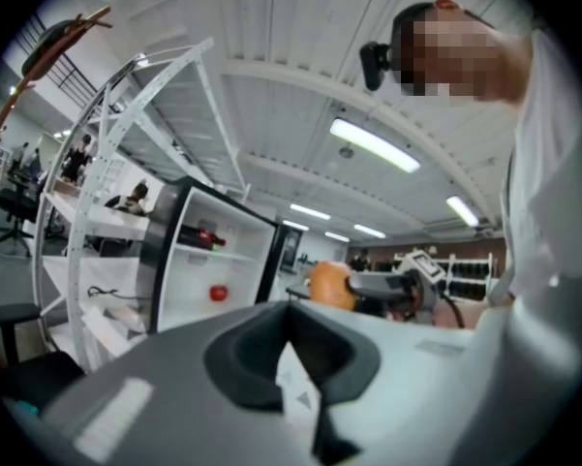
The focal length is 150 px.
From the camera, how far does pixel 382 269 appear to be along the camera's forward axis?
181.63 inches

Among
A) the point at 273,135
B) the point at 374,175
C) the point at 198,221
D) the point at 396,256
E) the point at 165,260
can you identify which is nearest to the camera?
the point at 165,260

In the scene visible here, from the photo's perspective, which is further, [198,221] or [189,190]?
[198,221]

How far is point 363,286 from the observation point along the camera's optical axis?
17.2cm

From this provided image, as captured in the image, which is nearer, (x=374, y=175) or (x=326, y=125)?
(x=326, y=125)

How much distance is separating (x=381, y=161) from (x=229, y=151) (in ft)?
7.196

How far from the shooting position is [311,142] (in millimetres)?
2074

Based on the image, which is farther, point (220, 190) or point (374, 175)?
point (374, 175)

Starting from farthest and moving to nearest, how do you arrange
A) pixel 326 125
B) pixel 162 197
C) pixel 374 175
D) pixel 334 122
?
1. pixel 374 175
2. pixel 326 125
3. pixel 334 122
4. pixel 162 197

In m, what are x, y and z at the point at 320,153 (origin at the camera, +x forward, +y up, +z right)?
(2.269, 1.350, 0.502)

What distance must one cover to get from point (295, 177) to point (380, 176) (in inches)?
64.97

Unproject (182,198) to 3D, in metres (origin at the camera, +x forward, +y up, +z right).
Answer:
(0.291, 0.082, -0.257)

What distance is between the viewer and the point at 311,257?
538.9cm

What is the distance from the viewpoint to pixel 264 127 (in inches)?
76.60

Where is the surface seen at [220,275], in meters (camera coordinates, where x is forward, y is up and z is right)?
(0.644, -0.207, -0.338)

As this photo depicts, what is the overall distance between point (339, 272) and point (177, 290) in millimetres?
603

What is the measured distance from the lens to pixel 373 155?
1916mm

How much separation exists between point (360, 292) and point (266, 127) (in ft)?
8.225

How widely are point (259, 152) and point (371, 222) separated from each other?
389.9 centimetres

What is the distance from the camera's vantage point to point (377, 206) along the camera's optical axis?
10.419 ft

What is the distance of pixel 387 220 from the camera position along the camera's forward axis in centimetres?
387.5

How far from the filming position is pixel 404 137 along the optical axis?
1.377 m

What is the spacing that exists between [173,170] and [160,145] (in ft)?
1.360
